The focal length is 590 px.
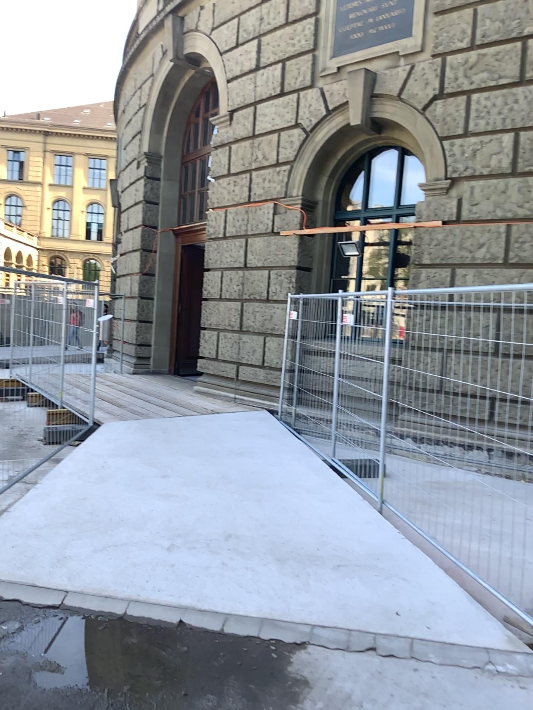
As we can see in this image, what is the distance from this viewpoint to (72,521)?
4379 mm

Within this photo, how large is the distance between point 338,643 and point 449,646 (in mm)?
591

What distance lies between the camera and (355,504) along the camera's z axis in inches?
197

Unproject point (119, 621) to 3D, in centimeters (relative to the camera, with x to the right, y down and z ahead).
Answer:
(-80, 149, 321)

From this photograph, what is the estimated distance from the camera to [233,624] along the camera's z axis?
324 cm

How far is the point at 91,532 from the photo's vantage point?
422cm

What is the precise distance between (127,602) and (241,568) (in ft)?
2.57

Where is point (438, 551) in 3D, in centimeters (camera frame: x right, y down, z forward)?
(127, 150, 432)

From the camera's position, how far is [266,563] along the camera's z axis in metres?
3.92

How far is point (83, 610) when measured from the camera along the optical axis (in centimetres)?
330

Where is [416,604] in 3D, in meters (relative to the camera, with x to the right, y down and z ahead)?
(0.89, 1.53, 3.50)

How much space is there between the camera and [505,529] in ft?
15.3

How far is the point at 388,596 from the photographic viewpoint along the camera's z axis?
3574mm

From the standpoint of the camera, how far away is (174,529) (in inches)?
170
